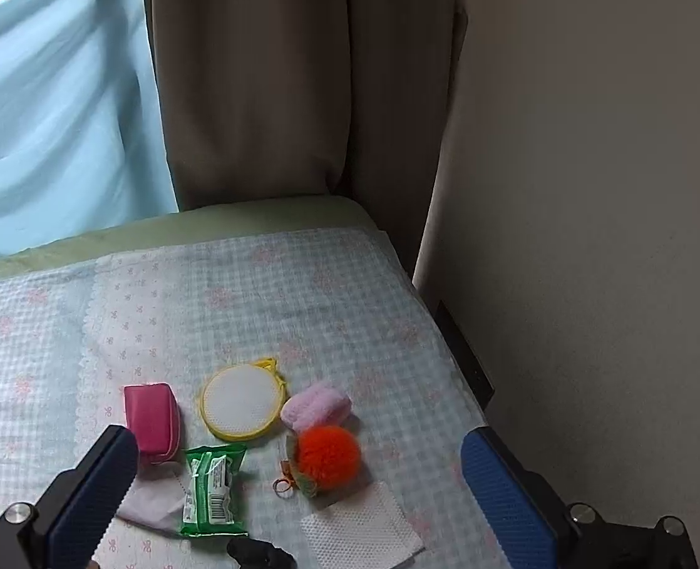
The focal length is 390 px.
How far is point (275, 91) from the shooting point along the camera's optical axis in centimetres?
62.9

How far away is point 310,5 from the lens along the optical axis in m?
0.528

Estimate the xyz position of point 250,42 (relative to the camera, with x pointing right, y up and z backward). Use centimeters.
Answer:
(-15.4, 42.5, -55.5)

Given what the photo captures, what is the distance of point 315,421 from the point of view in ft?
1.342

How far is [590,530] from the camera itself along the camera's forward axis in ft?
0.199

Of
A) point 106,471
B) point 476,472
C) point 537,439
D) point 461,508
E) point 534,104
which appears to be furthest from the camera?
point 537,439

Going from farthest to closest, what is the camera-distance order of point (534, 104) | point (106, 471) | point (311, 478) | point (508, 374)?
point (508, 374) > point (534, 104) > point (311, 478) > point (106, 471)

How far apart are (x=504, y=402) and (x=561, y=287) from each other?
0.270 m

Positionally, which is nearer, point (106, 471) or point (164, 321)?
point (106, 471)

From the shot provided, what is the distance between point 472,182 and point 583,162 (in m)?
0.275

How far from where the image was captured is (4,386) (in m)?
0.408

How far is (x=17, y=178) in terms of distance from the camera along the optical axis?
2.297ft

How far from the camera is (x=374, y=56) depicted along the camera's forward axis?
63.6cm

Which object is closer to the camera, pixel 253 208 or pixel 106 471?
pixel 106 471

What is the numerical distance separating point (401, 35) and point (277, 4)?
0.232m

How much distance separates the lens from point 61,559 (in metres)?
0.048

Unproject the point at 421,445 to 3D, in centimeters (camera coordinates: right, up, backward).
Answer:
(9.2, -19.4, -43.6)

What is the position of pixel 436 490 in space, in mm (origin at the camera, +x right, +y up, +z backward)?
(109, -236, -396)

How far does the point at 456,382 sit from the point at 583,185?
0.326 metres

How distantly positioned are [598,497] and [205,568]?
54.9 cm

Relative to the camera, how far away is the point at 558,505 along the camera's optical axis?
0.072 m

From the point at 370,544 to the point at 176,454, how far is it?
0.832 feet

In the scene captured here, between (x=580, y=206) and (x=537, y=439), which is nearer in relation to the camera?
(x=580, y=206)
